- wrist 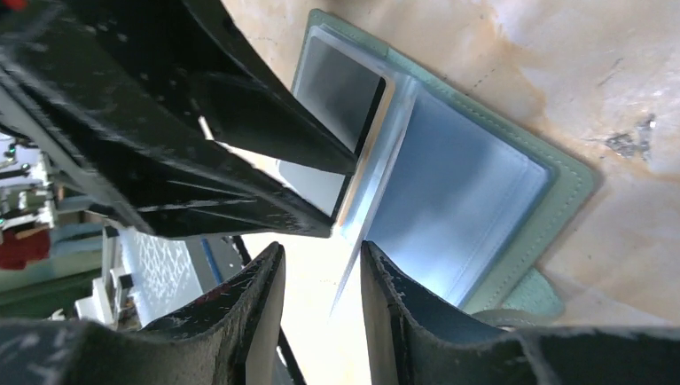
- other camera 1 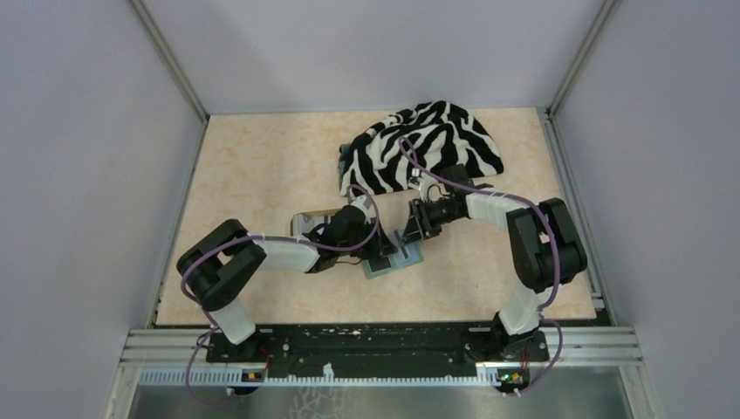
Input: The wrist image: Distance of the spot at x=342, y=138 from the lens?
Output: 19.4 centimeters
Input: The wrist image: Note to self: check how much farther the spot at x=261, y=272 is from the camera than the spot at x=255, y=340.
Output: 2.1 centimeters
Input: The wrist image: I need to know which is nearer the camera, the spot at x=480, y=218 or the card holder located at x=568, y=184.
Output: the card holder located at x=568, y=184
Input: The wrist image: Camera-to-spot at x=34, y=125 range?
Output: 11.5 centimeters
